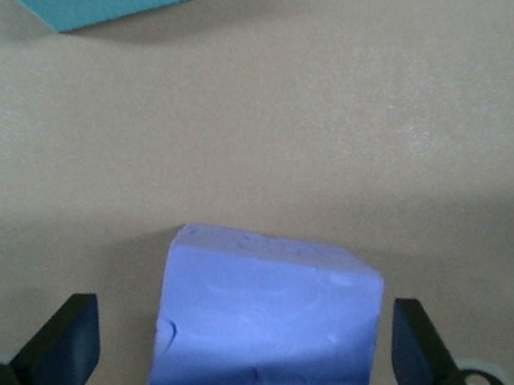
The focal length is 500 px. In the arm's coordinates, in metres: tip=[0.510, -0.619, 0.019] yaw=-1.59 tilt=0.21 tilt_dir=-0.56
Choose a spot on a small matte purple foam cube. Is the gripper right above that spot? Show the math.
Small matte purple foam cube: at (262, 336)
Spot straight below the gripper: (246, 322)
Offset right in the image ≈ 0.003 m
Offset up in the image ≈ 0.004 m
Image right, in the arm's axes = (cos(yaw), sin(yaw)) = (cos(-1.59), sin(-1.59)) = (-0.019, -1.000)
Image up, in the arm's axes = (-sin(yaw), cos(yaw)) = (1.000, -0.019)
Move = offset right × image right + offset up × image up = 0.003 × (-0.019, -1.000) + 0.004 × (1.000, -0.019) = (0.004, -0.003) m
Target = tip + move = (0.510, -0.619) + (0.004, -0.003) = (0.514, -0.622) m
Length of the move = √(0.004² + (-0.003)²) = 0.005 m
Lined up (within 0.02 m)? 0.005 < 0.02, so yes
